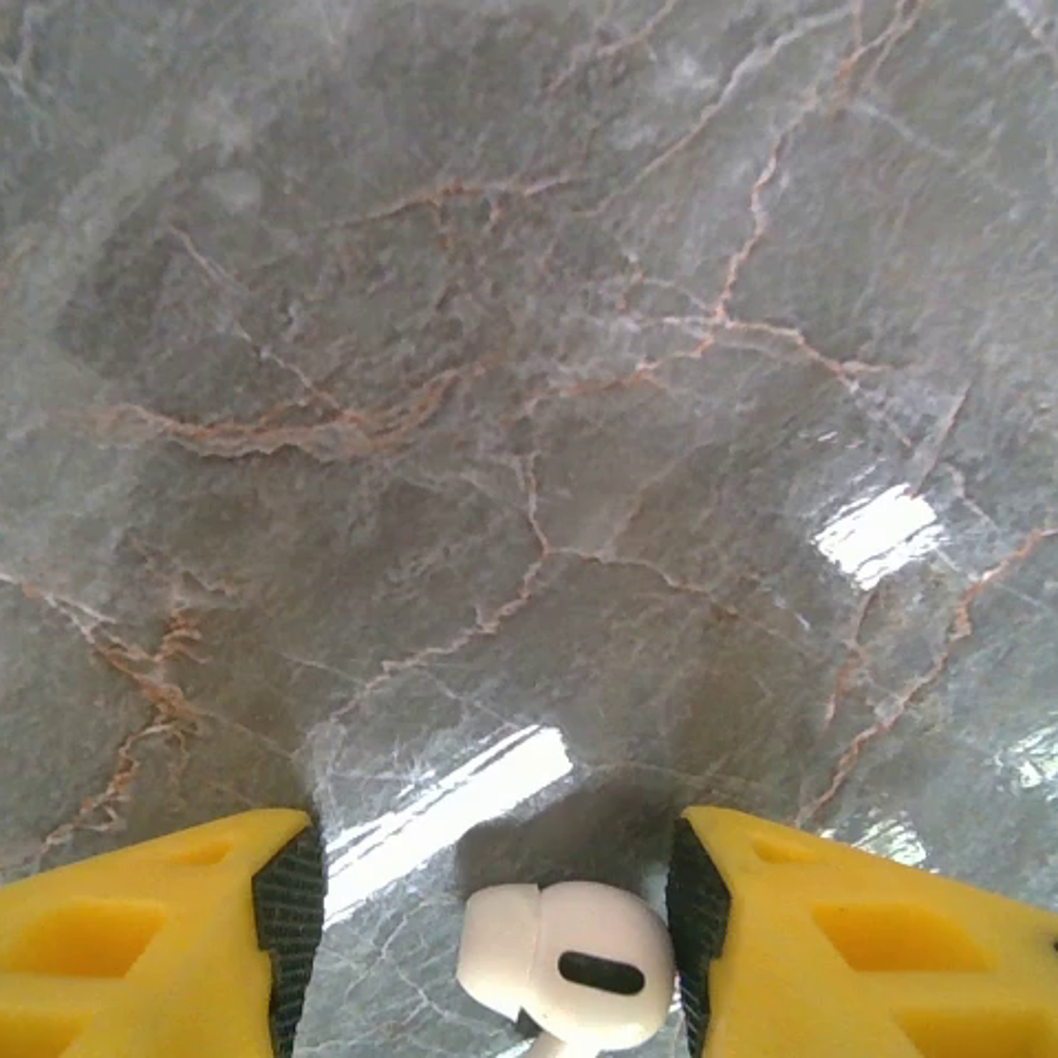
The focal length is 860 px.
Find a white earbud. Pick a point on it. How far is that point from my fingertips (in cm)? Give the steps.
Where the fingertips would meet: pixel (492, 845), depth ≈ 9.3 cm
White earbud: pixel (576, 953), depth ≈ 8.4 cm
Forward = object depth − fingertip depth = 8.4 − 9.3 = -0.9 cm
Right of the fingertips ≈ 0.8 cm
Down from the fingertips ≈ 0.7 cm
Straight-line distance = √(forward² + right² + down²) = √((-0.9)² + 0.8² + 0.7²) = 1.4 cm
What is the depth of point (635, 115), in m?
0.067
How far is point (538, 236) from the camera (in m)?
0.070
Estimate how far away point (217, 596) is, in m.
0.080
